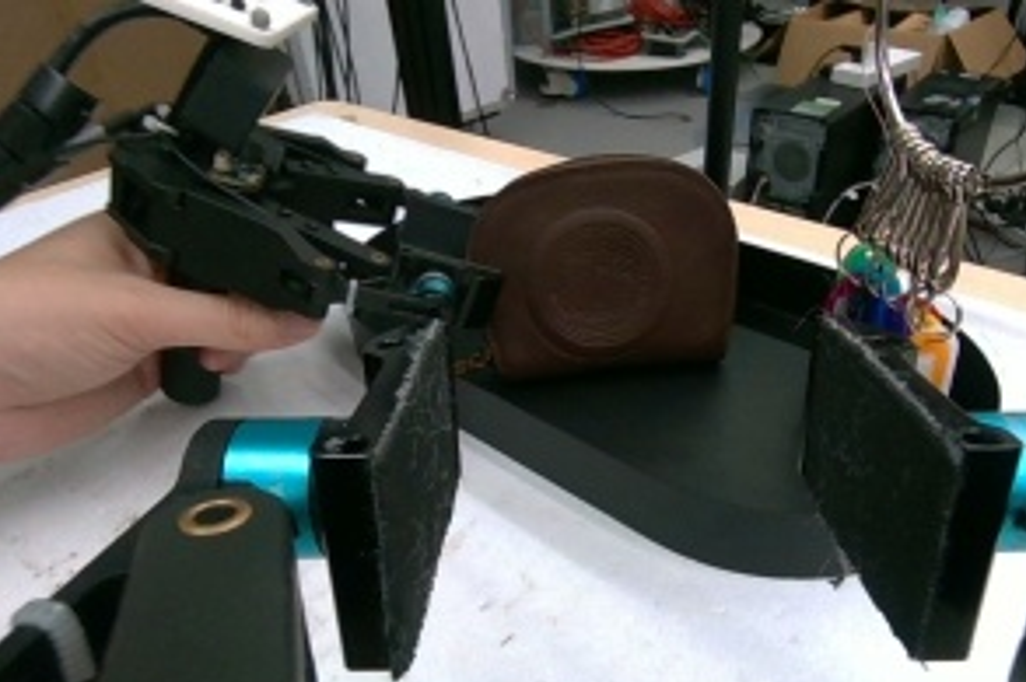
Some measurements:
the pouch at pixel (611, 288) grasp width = 9.2 centimeters.
